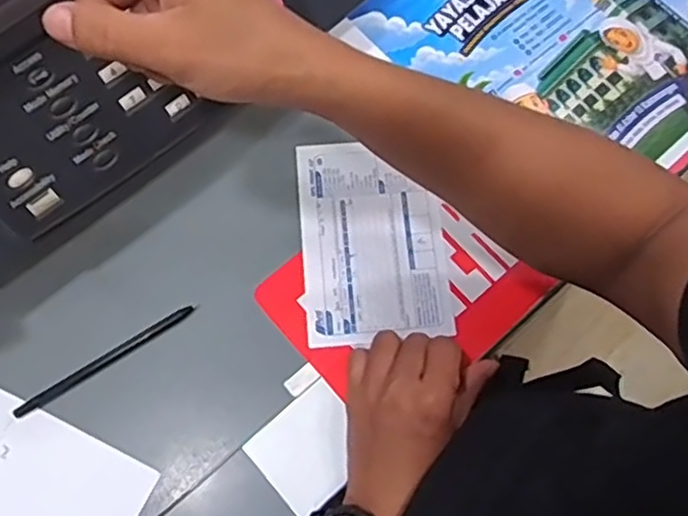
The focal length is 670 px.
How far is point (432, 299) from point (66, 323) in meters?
0.266

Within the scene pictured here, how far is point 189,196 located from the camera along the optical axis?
530 mm

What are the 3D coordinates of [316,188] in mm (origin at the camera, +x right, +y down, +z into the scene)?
(-21, -54, 526)

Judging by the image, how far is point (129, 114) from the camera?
0.433 m

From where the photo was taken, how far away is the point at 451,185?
38.6 cm

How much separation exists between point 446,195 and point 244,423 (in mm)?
214

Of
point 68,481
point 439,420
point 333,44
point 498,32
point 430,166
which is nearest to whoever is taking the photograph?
point 333,44

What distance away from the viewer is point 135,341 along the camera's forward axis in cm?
48.9

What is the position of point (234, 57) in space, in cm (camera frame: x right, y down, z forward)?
(-5.0, -9.3, 31.4)

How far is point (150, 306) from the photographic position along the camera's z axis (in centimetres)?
49.7

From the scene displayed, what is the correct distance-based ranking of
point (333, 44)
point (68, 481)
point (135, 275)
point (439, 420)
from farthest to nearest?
point (135, 275)
point (68, 481)
point (439, 420)
point (333, 44)

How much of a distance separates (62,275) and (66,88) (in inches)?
6.22

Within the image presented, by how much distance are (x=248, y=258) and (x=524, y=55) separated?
0.285 m

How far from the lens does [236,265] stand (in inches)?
19.97

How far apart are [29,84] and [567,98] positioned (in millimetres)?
397

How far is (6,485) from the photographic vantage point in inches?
18.00

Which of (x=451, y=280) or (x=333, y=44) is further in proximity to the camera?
(x=451, y=280)

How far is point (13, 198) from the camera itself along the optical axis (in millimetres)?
418

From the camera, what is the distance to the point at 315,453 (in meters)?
0.466

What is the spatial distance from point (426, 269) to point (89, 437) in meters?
0.264

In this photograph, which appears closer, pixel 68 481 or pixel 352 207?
pixel 68 481

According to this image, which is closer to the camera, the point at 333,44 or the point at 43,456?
the point at 333,44

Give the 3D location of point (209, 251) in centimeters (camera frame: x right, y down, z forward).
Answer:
(-10.1, -0.5, 51.2)
